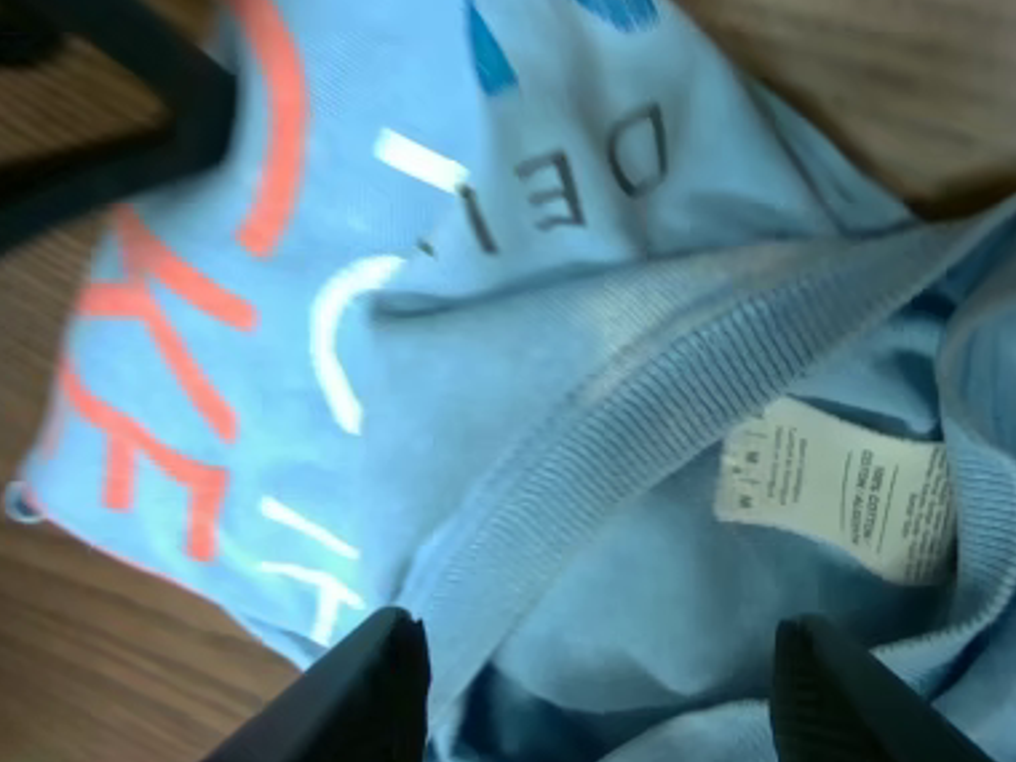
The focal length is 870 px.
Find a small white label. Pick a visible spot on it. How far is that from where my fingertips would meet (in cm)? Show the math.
Where the fingertips would meet: at (595, 656), depth ≈ 9.5 cm
Small white label: at (827, 479), depth ≈ 15.7 cm
Ahead = object depth − fingertip depth = 15.7 − 9.5 = 6.2 cm
Right of the fingertips ≈ 4.2 cm
Down from the fingertips ≈ -0.9 cm
Total distance = √(ahead² + right² + down²) = √(6.2² + 4.2² + (-0.9)²) = 7.5 cm
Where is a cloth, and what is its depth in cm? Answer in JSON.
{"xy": [525, 252], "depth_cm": 15.6}
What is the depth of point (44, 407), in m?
0.259
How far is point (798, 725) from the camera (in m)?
0.084
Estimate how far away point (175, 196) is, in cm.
16.6
